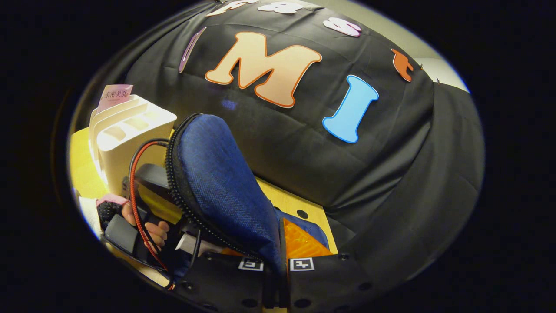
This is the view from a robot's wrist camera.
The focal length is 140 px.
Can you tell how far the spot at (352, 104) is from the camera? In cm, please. Roughly 40.6 centimetres.
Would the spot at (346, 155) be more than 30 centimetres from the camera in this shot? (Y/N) Y.
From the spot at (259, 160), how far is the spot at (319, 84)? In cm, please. Roughly 37.7 centimetres.
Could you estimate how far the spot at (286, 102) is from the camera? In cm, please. Roughly 42.5 centimetres.
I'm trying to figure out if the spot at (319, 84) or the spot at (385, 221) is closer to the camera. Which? The spot at (319, 84).
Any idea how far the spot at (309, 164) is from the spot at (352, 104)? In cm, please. Roughly 29.8 centimetres.
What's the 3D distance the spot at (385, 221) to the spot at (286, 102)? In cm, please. Roughly 76.6 centimetres.
